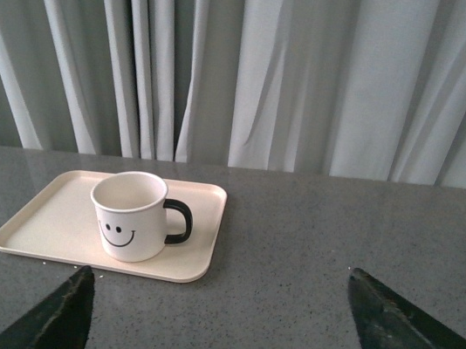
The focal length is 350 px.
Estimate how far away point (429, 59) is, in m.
0.495
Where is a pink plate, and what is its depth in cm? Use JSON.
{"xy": [45, 226], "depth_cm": 51.3}
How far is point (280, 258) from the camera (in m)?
0.454
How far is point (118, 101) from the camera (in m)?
0.648
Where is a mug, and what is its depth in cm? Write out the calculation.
Pixel: (130, 216)
Edges: (99, 224), (184, 204)
Size in pixels = sqrt((184 - 99)^2 + (224 - 204)^2) = 87 px
True size ≈ 10.5 cm
Depth = focal length * true size / size in pixels = 350 * 10.5 / 87 = 42.2 cm
